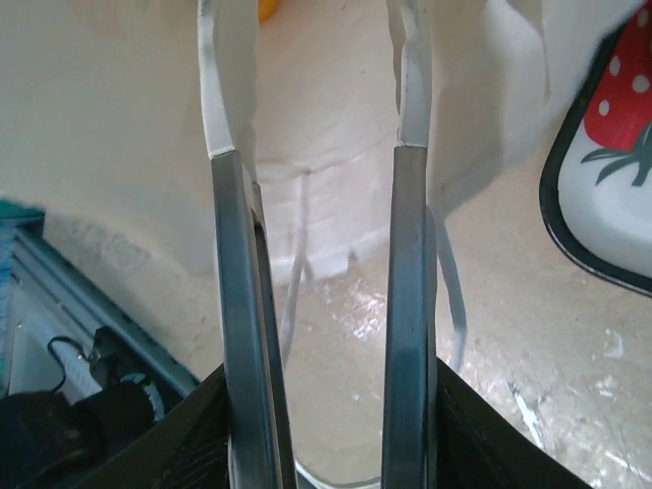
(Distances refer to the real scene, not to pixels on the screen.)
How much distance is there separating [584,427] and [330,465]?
17.9 centimetres

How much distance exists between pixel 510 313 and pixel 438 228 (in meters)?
0.06

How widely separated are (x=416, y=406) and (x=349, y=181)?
0.20 m

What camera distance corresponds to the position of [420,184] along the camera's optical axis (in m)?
0.08

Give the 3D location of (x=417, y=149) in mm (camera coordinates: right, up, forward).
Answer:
(20, 20, 87)

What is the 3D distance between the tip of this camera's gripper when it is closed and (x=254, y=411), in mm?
26

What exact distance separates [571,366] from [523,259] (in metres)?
0.06

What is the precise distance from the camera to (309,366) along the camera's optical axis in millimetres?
303

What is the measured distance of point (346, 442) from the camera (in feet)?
0.96

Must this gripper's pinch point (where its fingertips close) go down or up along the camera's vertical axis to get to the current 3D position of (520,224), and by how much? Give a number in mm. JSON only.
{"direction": "up", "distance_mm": 42}

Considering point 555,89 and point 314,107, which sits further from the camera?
point 314,107

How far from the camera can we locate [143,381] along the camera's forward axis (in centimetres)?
39.7

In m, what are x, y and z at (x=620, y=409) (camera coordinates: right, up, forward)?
(0.150, -0.085, 0.201)

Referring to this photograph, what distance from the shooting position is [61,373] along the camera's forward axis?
0.52m

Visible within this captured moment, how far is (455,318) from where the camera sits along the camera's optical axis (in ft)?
0.79

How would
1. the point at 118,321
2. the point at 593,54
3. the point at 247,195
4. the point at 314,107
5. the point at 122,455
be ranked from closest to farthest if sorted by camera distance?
the point at 122,455
the point at 247,195
the point at 593,54
the point at 314,107
the point at 118,321

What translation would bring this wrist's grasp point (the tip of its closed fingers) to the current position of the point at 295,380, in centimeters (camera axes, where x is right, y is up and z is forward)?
(-2.5, -7.5, 21.5)

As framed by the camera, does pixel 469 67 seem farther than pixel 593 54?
Yes

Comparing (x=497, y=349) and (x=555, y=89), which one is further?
(x=497, y=349)

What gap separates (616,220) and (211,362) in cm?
32.0

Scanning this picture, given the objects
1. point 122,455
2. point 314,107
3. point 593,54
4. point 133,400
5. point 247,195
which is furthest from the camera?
point 133,400

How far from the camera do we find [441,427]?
0.07 meters

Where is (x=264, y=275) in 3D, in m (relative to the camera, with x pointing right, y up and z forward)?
(-0.013, -0.007, 0.086)

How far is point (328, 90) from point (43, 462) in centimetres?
33.4

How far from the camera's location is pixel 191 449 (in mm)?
61

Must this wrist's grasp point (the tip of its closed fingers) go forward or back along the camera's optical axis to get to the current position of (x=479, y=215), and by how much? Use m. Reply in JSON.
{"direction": "forward", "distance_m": 0.130}

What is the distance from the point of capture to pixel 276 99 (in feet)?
0.93
